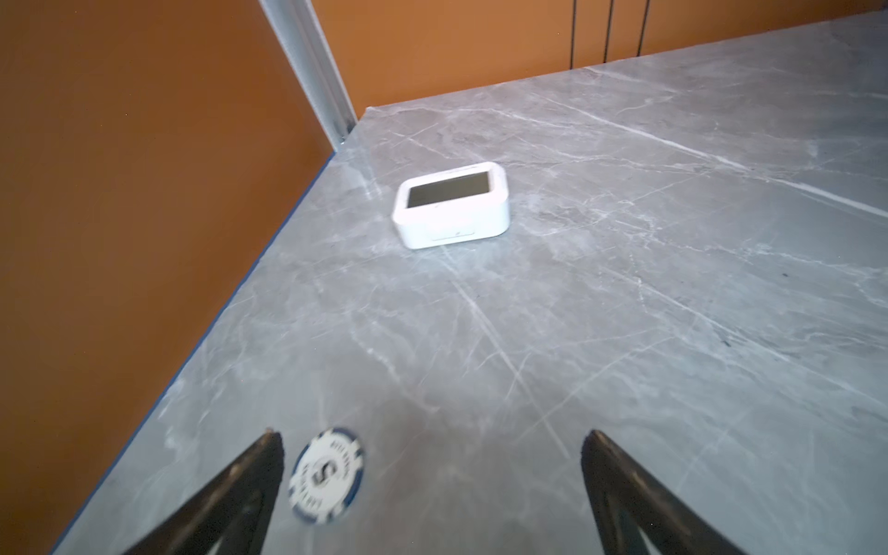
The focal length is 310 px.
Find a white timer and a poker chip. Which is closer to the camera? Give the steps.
White timer: at (451, 206), depth ≈ 22.5 cm
Poker chip: at (328, 469), depth ≈ 16.3 cm
Depths: 16.3 < 22.5
Answer: poker chip
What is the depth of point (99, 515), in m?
0.182
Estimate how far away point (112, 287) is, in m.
0.248
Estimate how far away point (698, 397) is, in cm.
14.1
